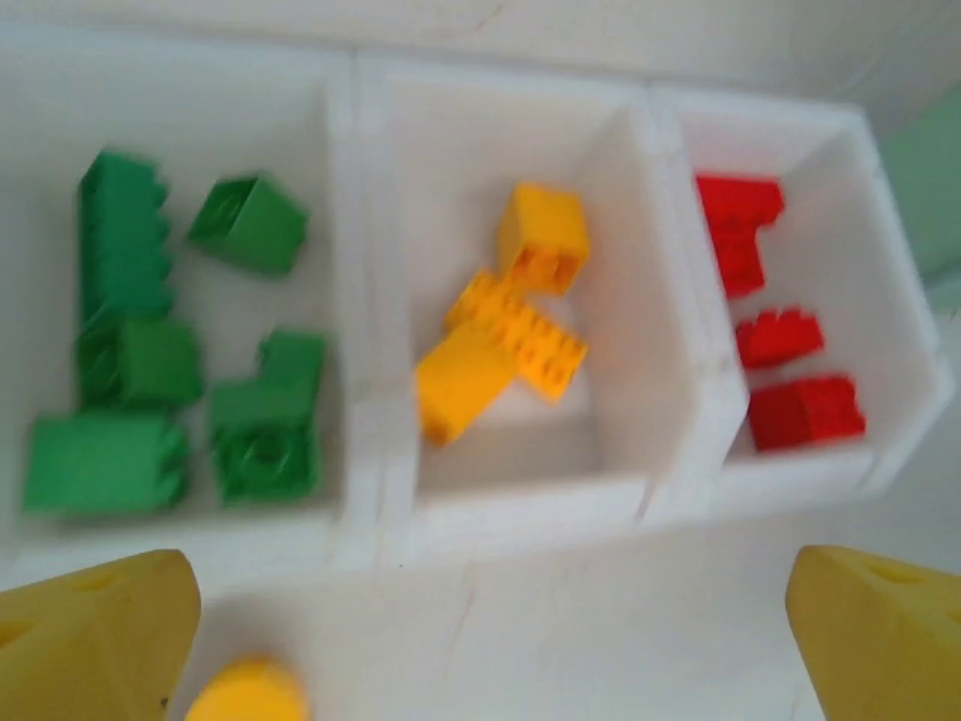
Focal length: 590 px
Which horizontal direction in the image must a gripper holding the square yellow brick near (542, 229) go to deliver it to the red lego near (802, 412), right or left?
Right
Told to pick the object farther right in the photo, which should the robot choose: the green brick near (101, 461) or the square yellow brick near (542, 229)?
The square yellow brick
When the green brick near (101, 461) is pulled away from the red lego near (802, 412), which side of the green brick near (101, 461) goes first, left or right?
Left
